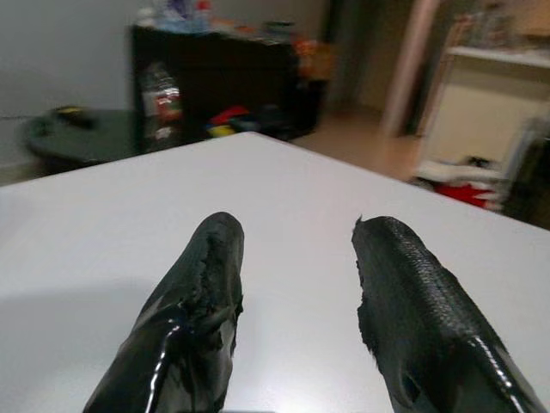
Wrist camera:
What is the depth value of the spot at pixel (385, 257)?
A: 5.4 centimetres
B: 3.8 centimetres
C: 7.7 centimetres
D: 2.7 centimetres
C: 7.7 centimetres

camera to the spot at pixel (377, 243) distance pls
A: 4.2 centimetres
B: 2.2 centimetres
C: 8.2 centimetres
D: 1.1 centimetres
C: 8.2 centimetres

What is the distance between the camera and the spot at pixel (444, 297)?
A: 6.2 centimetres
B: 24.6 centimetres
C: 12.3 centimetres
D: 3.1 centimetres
A: 6.2 centimetres

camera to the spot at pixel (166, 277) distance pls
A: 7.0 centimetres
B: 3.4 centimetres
A: 7.0 centimetres

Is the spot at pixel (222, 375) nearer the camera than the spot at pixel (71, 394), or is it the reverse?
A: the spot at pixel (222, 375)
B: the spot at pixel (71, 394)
A: the spot at pixel (222, 375)

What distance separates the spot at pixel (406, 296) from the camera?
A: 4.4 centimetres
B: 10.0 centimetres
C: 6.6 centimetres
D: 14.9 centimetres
C: 6.6 centimetres

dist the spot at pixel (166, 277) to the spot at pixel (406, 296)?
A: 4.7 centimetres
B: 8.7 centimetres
A: 4.7 centimetres

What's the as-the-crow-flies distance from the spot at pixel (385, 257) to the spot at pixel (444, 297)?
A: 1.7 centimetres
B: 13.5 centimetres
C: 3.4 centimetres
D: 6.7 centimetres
A: 1.7 centimetres

